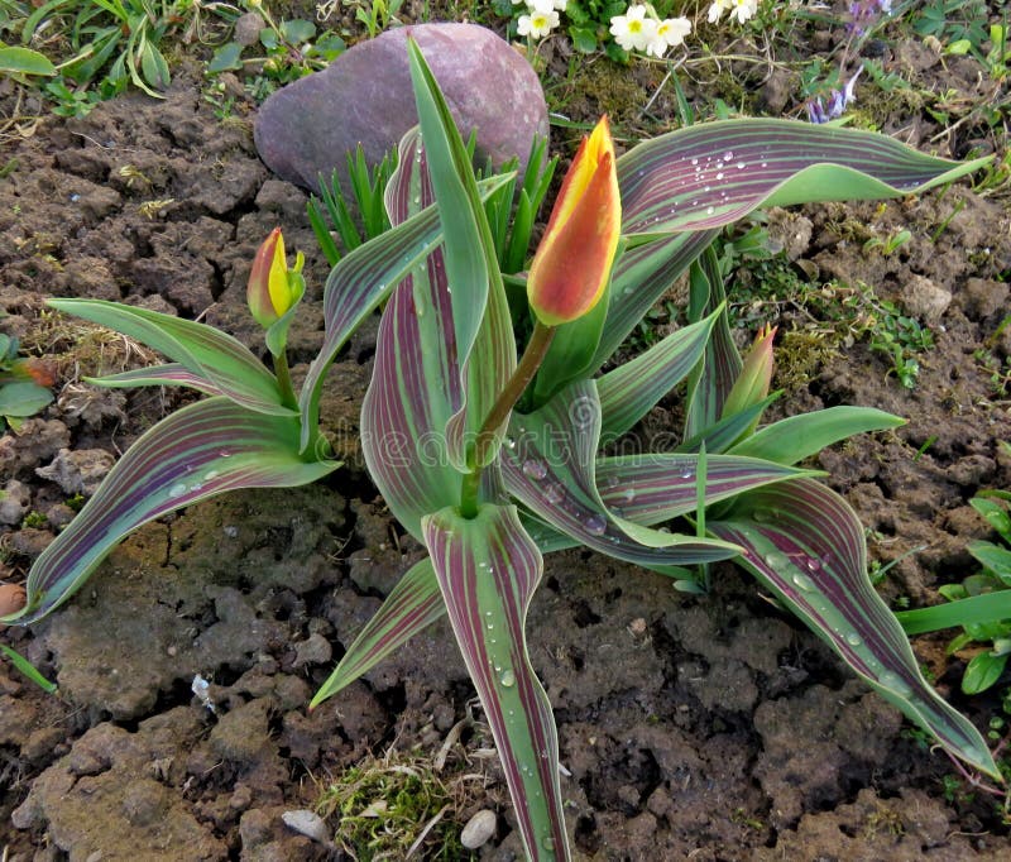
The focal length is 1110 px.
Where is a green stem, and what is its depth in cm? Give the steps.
Pixel: (503, 413)
Endpoints: (460, 509), (544, 325)
Span in pixels = sqrt((544 - 460)**2 + (509 - 325)**2) = 202 px
Actual span ~ 6.2 cm
Depth = focal length * actual span / span in pixels = 1110 * 6.2 / 202 = 34.1 cm
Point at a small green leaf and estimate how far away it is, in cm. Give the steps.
Pixel: (813, 432)
Endpoints: (729, 453), (902, 418)
Span in pixels = sqrt((902 - 729)**2 + (453 - 418)**2) = 177 px
Actual span ~ 6.4 cm
Depth = focal length * actual span / span in pixels = 1110 * 6.4 / 177 = 40.1 cm
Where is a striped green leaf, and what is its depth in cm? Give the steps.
Pixel: (464, 267)
Endpoints: (415, 43), (490, 456)
Span in pixels = sqrt((490 - 415)**2 + (456 - 43)**2) = 420 px
Actual span ~ 12.4 cm
Depth = focal length * actual span / span in pixels = 1110 * 12.4 / 420 = 32.8 cm
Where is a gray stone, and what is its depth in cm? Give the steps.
Pixel: (388, 100)
Endpoints: (254, 130), (535, 75)
Span in pixels = sqrt((535 - 254)**2 + (130 - 75)**2) = 286 px
Actual span ~ 13.5 cm
Depth = focal length * actual span / span in pixels = 1110 * 13.5 / 286 = 52.4 cm
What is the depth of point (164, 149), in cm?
55.4
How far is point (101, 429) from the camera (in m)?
0.464
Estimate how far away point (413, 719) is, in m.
0.403
